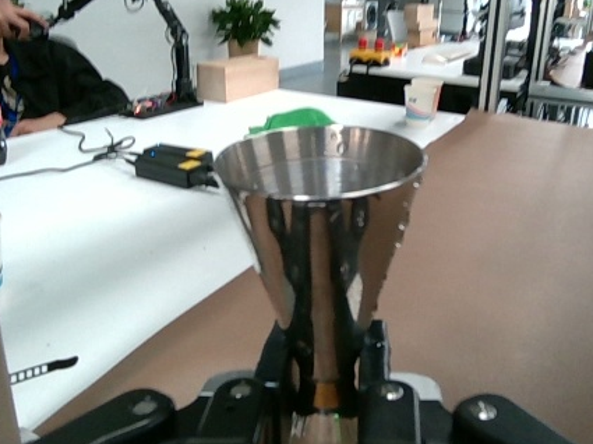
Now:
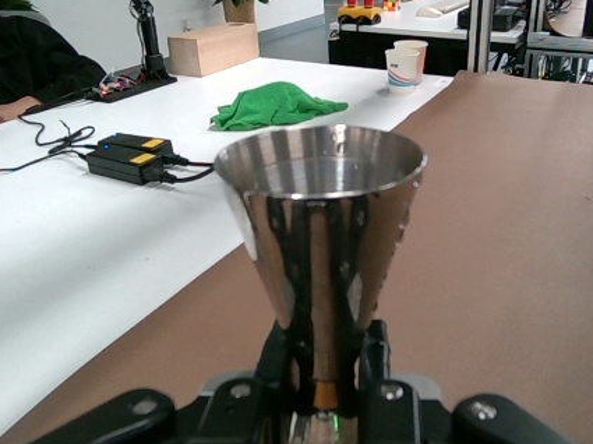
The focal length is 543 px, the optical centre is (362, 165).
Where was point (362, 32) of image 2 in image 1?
[371, 75]
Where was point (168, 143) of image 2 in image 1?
[209, 154]
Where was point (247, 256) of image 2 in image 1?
hidden
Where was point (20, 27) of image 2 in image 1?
[51, 50]
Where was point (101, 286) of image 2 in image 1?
[166, 267]
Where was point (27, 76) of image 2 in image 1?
[54, 95]
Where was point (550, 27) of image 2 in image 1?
[551, 77]
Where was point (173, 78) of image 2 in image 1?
[200, 102]
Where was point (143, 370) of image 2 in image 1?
[221, 331]
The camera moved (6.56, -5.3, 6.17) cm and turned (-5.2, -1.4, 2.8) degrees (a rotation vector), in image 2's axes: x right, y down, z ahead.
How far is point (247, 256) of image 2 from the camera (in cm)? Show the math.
Match in image 1: hidden, so can't triangulate
Estimated depth: about 55.8 cm
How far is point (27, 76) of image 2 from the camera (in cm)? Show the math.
Match in image 1: (54, 95)
Lens distortion: small
With the camera's turn undone = (54, 95) rotated by (5.2, 1.4, -2.8) degrees = (63, 60)
Disparity in x = 63 - 27 = 36 px
Pixels from centre = 63 - 362 = -299 px
Depth = (focal length * move right - pixels from centre * move ahead) / disparity = (543 * 6.56 - (-299) * 6.17) / 36 = (3562.08 - (-1844.83)) / 36 = 5406.91 / 36 = 150.2 cm
